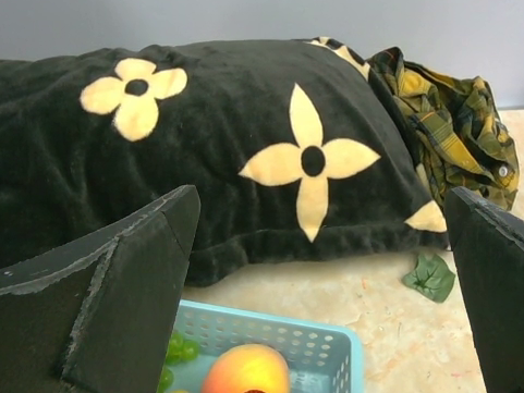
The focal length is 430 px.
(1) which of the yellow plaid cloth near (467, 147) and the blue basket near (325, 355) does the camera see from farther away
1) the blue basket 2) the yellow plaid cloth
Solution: 2
